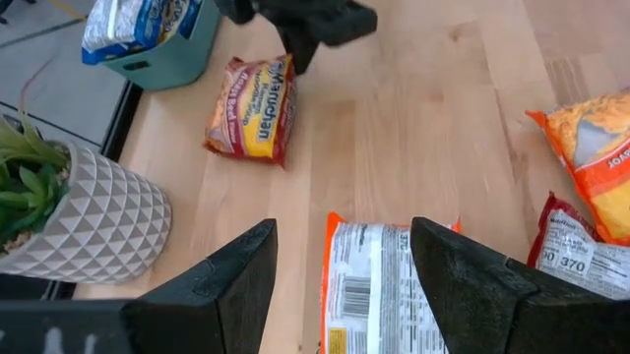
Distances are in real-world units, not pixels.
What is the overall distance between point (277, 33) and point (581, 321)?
47.6 cm

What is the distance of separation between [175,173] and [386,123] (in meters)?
0.27

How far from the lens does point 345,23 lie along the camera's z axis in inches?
9.93

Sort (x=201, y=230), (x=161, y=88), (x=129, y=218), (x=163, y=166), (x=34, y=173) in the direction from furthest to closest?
(x=161, y=88), (x=163, y=166), (x=201, y=230), (x=129, y=218), (x=34, y=173)

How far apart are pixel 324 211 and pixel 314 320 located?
99mm

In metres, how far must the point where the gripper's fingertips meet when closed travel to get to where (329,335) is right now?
0.17

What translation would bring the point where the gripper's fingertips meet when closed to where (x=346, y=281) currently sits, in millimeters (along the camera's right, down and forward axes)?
(12, 61, 142)

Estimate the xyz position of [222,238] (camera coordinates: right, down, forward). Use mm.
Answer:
(-101, 63, 342)

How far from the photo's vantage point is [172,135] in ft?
1.44

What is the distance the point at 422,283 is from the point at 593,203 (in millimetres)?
209

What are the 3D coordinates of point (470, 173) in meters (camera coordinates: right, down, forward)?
(0.136, -0.006, 0.284)

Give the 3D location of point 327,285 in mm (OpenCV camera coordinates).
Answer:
(8, 85, 257)

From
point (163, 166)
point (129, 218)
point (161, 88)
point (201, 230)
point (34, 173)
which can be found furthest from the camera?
point (161, 88)

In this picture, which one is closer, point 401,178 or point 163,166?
point 401,178

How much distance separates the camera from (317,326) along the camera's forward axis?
0.898ft

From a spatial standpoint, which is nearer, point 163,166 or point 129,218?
point 129,218

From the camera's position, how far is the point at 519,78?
0.30 metres

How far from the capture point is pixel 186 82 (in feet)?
1.52

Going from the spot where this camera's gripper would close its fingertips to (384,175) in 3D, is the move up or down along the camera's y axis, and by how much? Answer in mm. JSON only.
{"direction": "up", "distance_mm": 24}

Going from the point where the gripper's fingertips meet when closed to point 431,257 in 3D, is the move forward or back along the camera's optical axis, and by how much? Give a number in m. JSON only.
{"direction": "back", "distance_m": 0.020}

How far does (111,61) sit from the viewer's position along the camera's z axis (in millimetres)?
421

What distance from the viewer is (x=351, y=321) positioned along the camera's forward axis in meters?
0.24

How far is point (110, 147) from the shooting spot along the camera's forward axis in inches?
17.65

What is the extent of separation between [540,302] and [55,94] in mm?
3047

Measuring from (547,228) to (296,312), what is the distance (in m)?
0.21

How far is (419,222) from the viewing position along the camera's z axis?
0.330 feet

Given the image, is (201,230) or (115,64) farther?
(115,64)
